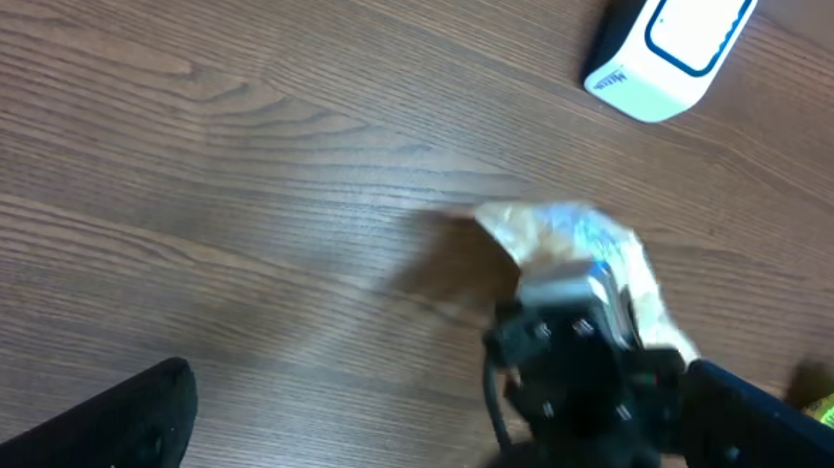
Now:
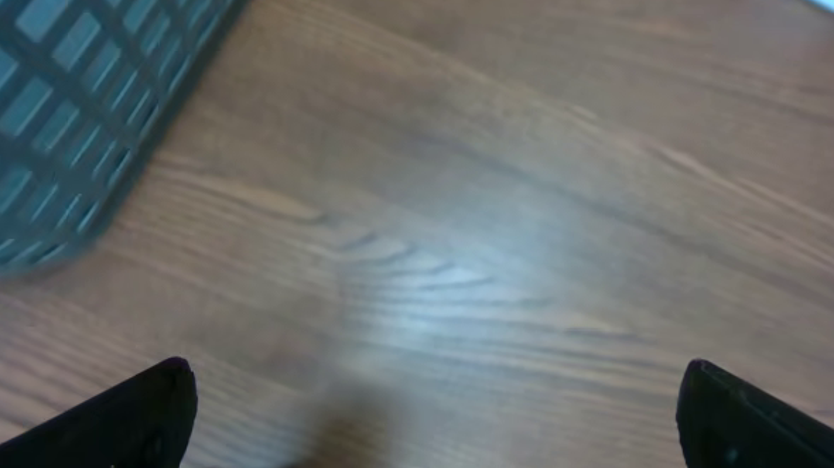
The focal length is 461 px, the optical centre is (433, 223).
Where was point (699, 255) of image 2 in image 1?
[475, 409]
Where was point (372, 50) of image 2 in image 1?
[83, 246]
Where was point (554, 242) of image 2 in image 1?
[323, 430]
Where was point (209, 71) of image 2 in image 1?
out of view
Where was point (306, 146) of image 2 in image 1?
[7, 385]
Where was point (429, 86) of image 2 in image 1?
[163, 281]
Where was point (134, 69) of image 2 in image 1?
out of view
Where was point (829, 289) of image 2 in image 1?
hidden
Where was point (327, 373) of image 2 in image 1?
out of view
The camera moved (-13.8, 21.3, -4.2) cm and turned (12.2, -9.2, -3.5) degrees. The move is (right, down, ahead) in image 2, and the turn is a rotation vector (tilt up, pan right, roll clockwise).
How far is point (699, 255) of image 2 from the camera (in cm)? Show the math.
Same point in image 1: (475, 409)
Lens distortion: small
Corrected for the turn = (475, 409) rotated by (-12.2, 9.2, 3.5) degrees = (545, 549)
Shift in y = 549 − 255 = 294 px
Pixels from centre = 549 − 223 = 326 px
Depth = (focal length × move down − pixels from centre × move ahead) ÷ shift = (461 × 21.3 − 326 × (-4.2)) ÷ 294 = (9819.3 − (-1369.2)) ÷ 294 = 11188.5 ÷ 294 = 38.1 cm
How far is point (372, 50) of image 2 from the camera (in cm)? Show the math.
Same point in image 1: (83, 246)
Lens distortion: small
Corrected for the turn = (83, 246) rotated by (-12.2, 9.2, 3.5) degrees = (177, 322)
Shift in y = 322 − 50 = 272 px
Pixels from centre = 322 − 223 = 99 px
Depth = (focal length × move down − pixels from centre × move ahead) ÷ shift = (461 × 21.3 − 99 × (-4.2)) ÷ 272 = (9819.3 − (-415.8)) ÷ 272 = 10235.1 ÷ 272 = 37.6 cm
